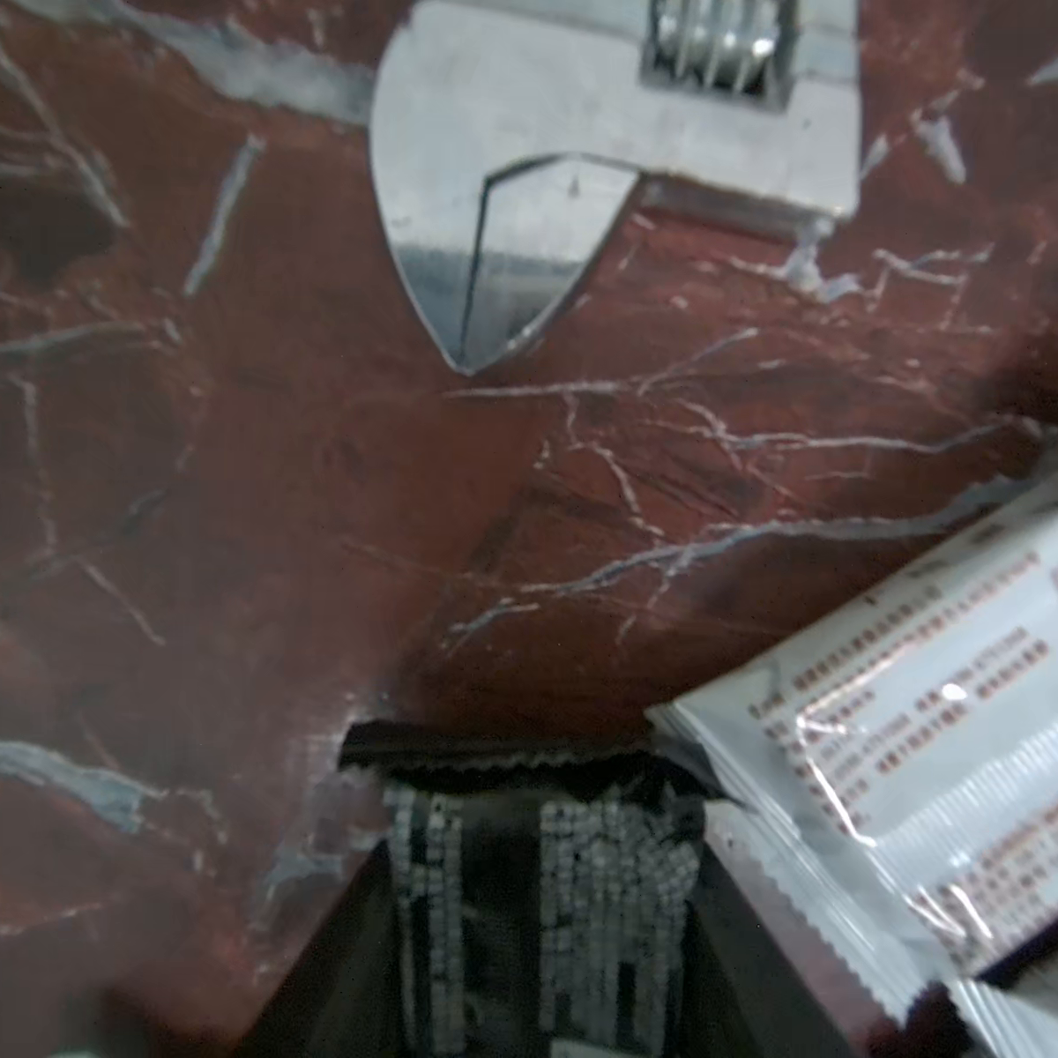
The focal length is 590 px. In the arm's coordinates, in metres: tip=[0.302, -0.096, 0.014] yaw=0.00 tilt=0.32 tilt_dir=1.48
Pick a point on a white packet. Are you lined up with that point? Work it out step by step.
White packet: pixel (972, 732)
Going straight down, the gripper lands at: (535, 862)
Gap right in the picture ~ 0.055 m
Gap up in the picture ~ 0.029 m
Picture right, in the arm's axes = (cos(yaw), sin(yaw)) = (cos(0.00), sin(0.00)) = (1.000, 0.000)
Picture up, in the arm's axes = (-sin(yaw), cos(yaw)) = (0.000, 1.000)
Move = gap right * picture right + gap up * picture up = 0.055 * (1.000, 0.000) + 0.029 * (0.000, 1.000) = (0.055, 0.029) m
Goal = tip + move = (0.302, -0.096) + (0.055, 0.029) = (0.357, -0.067) m
Distance to move = sqrt(0.055**2 + 0.029**2) = 0.062 m
Lined up (within 0.02 m)? 0.062 >= 0.02, so no
